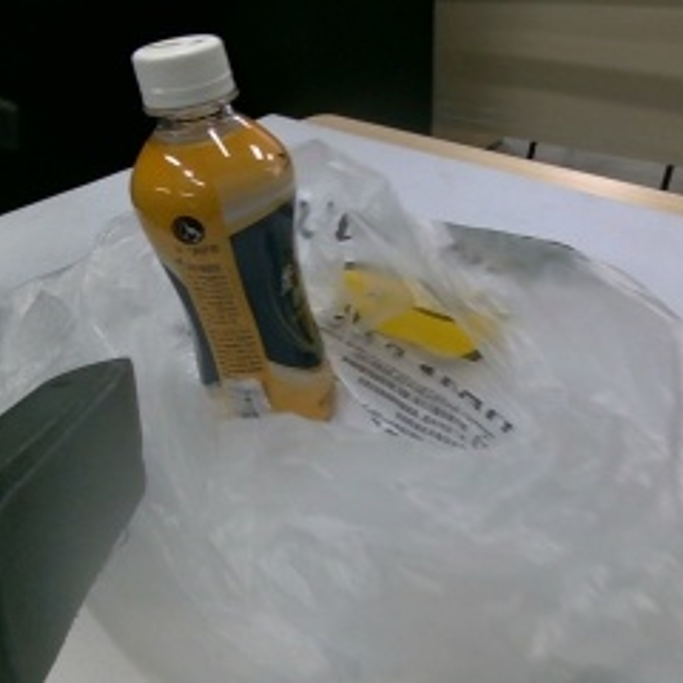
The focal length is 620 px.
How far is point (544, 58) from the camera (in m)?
1.543
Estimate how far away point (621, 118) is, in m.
1.498
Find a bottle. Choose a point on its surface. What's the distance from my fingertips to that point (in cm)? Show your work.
Where the fingertips would meet: pixel (420, 377), depth ≈ 11.2 cm
Bottle: pixel (234, 243), depth ≈ 21.8 cm
Forward = object depth − fingertip depth = 21.8 − 11.2 = 10.6 cm
Right of the fingertips ≈ -5.7 cm
Down from the fingertips ≈ -4.1 cm
Distance = √(forward² + right² + down²) = √(10.6² + (-5.7)² + (-4.1)²) = 12.7 cm
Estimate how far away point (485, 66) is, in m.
1.658
